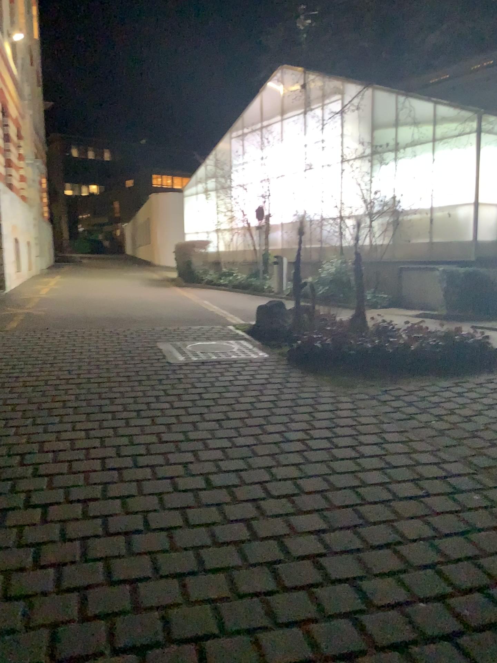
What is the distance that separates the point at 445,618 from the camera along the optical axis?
209 cm

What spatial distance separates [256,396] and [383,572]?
8.81ft

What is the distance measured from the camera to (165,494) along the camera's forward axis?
304 cm

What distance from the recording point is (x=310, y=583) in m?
2.29

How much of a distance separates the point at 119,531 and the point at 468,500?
1875 mm

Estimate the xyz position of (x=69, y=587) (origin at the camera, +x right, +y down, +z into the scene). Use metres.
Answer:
(-0.72, 1.06, 2.21)

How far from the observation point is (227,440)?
3889mm

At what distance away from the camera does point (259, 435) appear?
13.1 ft

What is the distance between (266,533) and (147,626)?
82cm

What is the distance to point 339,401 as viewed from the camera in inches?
191

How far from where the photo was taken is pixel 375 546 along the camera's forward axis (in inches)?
101

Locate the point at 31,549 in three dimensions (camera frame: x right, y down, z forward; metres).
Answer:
(-0.98, 1.02, 2.48)

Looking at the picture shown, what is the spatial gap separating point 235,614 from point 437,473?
1756mm

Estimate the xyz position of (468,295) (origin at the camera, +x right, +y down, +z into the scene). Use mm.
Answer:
(1879, -246, 4660)

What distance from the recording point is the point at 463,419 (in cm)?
432

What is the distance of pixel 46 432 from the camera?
396 cm

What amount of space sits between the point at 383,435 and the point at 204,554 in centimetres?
196
